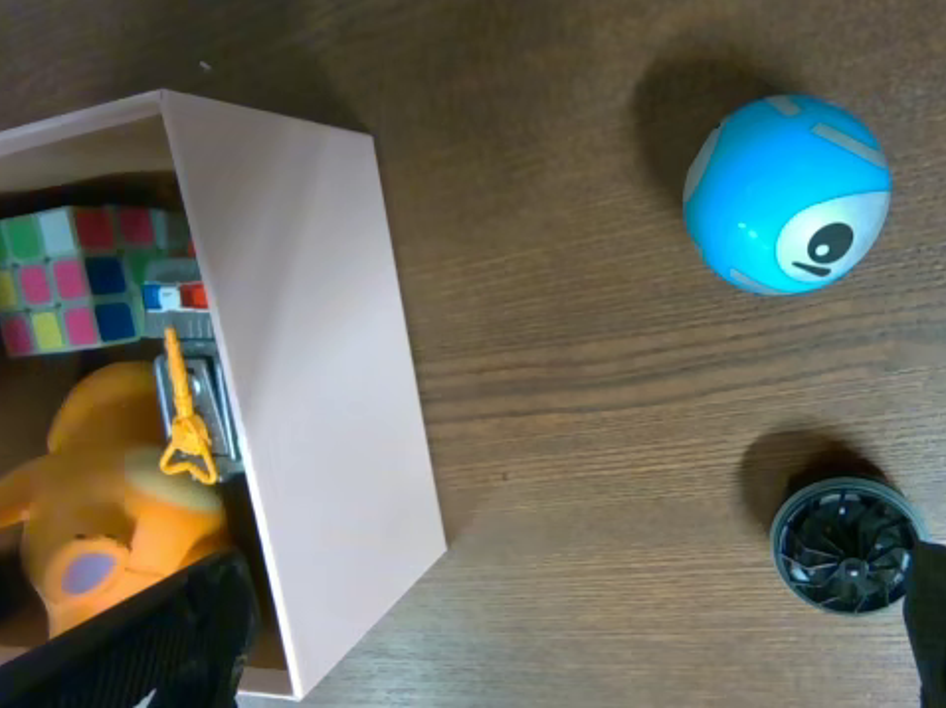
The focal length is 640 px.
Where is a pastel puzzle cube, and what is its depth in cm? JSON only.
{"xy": [68, 256], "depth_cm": 25.2}
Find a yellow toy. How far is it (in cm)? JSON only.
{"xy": [125, 523], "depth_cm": 22.6}
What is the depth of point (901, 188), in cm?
21.8
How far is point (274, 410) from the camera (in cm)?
20.3
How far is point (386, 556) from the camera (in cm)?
25.1
